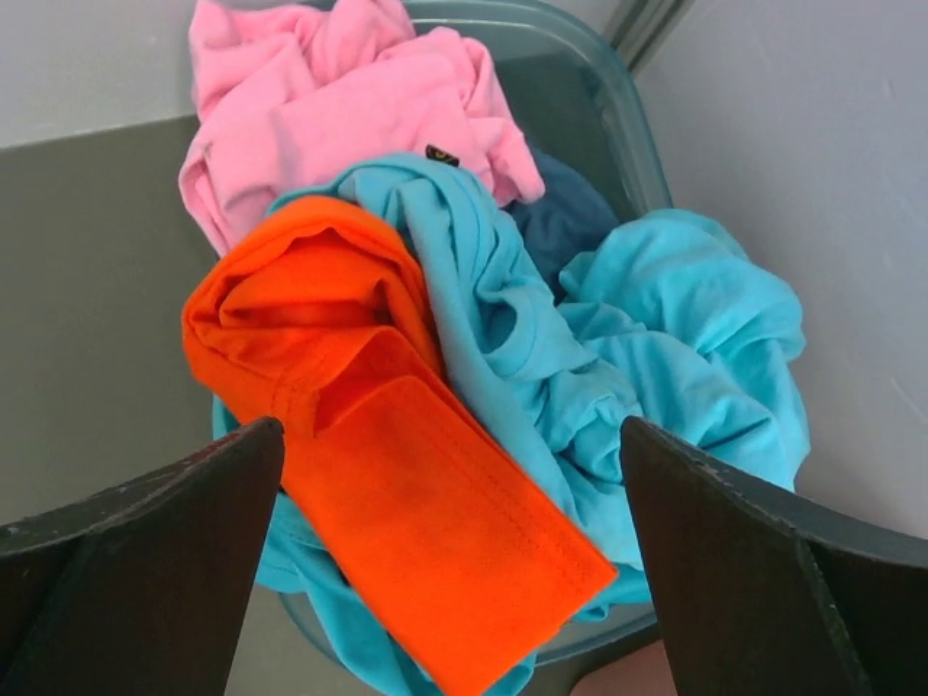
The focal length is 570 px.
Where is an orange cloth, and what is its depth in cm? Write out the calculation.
Position in the image: (311, 332)
Opposite edges: (247, 239), (546, 638)
Size in the image = sqrt((546 - 247)**2 + (638 - 239)**2) = 499 px
Real size ~ 16.8 cm
Distance from the camera = focal length * real size / size in the image = 570 * 16.8 / 499 = 19.2 cm
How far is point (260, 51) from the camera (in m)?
0.263
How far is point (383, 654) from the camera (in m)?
0.235
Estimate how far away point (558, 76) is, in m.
0.424
